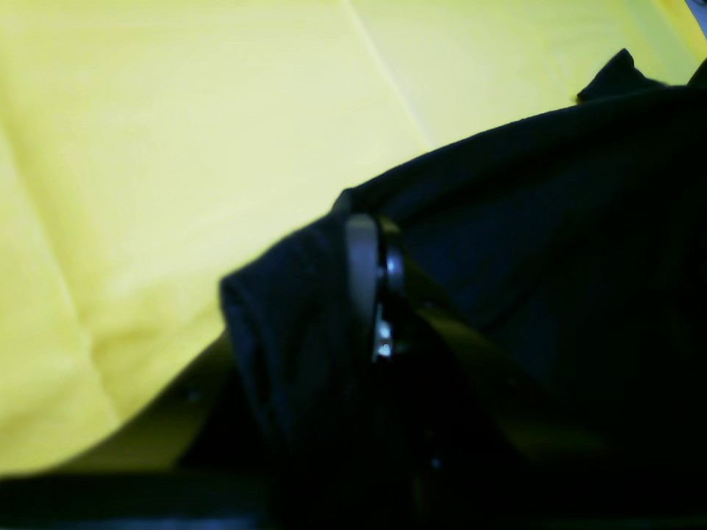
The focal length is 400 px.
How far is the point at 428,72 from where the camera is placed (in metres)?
0.293

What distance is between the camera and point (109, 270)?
163 mm

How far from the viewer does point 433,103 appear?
0.285 metres

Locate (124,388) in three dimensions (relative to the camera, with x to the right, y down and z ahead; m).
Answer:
(-0.089, 0.048, 0.154)

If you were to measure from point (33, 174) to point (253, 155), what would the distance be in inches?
3.77

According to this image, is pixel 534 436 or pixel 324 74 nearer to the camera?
pixel 534 436

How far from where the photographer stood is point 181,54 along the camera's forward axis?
0.707ft

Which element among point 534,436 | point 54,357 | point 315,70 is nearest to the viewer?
point 534,436

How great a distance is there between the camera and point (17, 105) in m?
0.171

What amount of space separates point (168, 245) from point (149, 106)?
75 mm

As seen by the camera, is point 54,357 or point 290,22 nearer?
point 54,357

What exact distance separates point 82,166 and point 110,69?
5.8cm

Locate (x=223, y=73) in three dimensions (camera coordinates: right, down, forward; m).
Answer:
(-0.072, -0.106, 0.223)

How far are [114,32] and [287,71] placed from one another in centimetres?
9.1

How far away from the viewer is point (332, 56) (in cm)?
26.2

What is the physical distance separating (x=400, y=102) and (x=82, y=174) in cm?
19.3

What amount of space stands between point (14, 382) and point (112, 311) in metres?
0.039

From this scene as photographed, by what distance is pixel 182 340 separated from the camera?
168 mm

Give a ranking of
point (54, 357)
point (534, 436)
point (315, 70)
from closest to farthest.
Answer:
point (534, 436), point (54, 357), point (315, 70)

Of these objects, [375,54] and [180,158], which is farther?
[375,54]

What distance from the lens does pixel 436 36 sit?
0.311 m

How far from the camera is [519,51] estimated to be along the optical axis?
0.353 metres

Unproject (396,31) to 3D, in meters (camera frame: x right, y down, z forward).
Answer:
(0.031, -0.170, 0.293)
